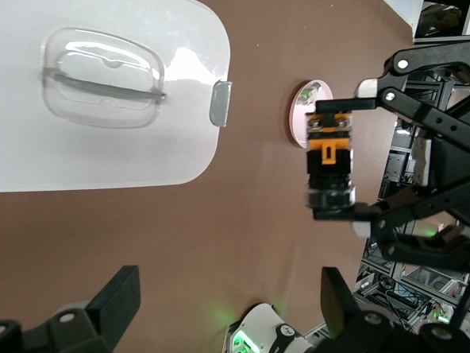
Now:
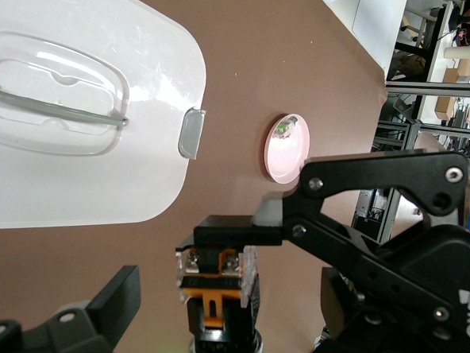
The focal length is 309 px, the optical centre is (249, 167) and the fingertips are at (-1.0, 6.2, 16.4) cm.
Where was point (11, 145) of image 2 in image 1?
[76, 121]
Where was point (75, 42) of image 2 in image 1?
[118, 30]
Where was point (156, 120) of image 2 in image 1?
[189, 93]
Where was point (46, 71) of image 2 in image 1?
[98, 58]
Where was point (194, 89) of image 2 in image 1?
[220, 63]
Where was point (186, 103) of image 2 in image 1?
[214, 76]
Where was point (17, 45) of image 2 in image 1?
[75, 38]
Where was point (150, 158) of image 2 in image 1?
[186, 127]
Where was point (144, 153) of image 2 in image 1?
[180, 123]
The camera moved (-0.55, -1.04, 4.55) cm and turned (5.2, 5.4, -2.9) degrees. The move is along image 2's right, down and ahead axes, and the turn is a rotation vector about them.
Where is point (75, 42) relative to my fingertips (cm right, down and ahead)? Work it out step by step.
Same point in image 1: (118, 30)
Lens distortion: small, but the parallax is too slight for a reliable depth
Estimated depth ≈ 27.3 cm
Right of the camera ≈ -15.6 cm
Down from the camera ≈ -11.1 cm
From the fingertips = (right, down, depth) - fingertips = (-15.6, -11.1, 27.3) - (-1.0, 6.2, 16.4) = (-14.6, -17.3, 10.9) cm
Between the fingers? no
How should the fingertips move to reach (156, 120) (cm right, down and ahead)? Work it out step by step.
Same point in image 1: (189, 93)
Lens distortion: small
Without the rotation = (189, 93) rotated by (-5.2, -5.4, 2.9) degrees = (163, 117)
Shift in x = 163 - 156 = 7 px, too small to triangulate
Estimated depth ≈ 34.7 cm
Right of the camera = (x - centre x) * depth / focal length = (156 - 249) * 34.7 / 309 = -10.4 cm
Down from the camera = (y - centre y) * depth / focal length = (120 - 167) * 34.7 / 309 = -5.3 cm
From the fingertips = (right, down, depth) - fingertips = (-10.4, -5.3, 34.7) - (-1.0, 6.2, 16.4) = (-9.4, -11.5, 18.3) cm
Between the fingers? no
